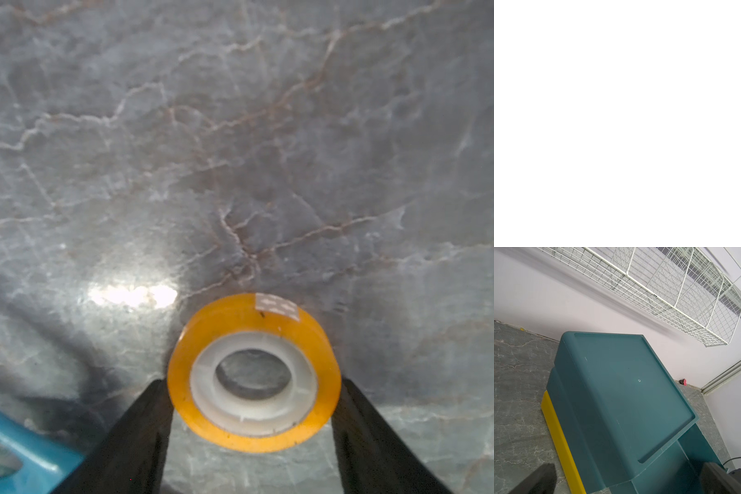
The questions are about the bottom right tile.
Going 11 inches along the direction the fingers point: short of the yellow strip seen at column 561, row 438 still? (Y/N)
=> N
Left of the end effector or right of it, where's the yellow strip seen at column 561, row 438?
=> Pretty sure it's left.
